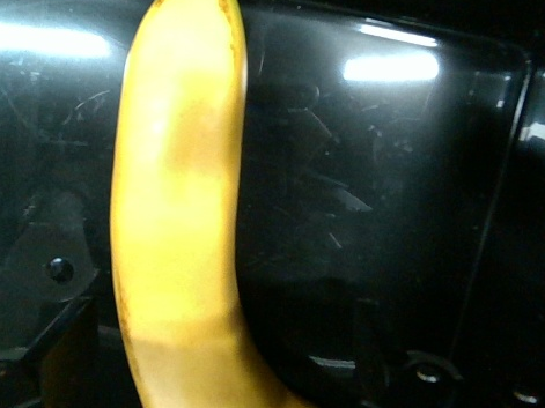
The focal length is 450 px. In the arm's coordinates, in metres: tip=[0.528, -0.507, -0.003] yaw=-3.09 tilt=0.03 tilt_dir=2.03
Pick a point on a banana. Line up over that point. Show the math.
Banana: pixel (201, 376)
Where the gripper would land: (225, 325)
Offset right in the picture ≈ -0.005 m
Offset up in the picture ≈ 0.004 m
Picture right, in the arm's axes = (cos(yaw), sin(yaw)) = (cos(-3.09), sin(-3.09)) = (-0.999, -0.052)
Picture up, in the arm's axes = (-sin(yaw), cos(yaw)) = (0.052, -0.999)
Move = offset right × picture right + offset up × picture up = -0.005 × (-0.999, -0.052) + 0.004 × (0.052, -0.999) = (0.005, -0.004) m
Goal = tip + move = (0.528, -0.507) + (0.005, -0.004) = (0.533, -0.511) m
Length of the move = √(0.005² + (-0.004)²) = 0.006 m
Lined up already (within 0.02 m)? 0.006 < 0.02, so yes
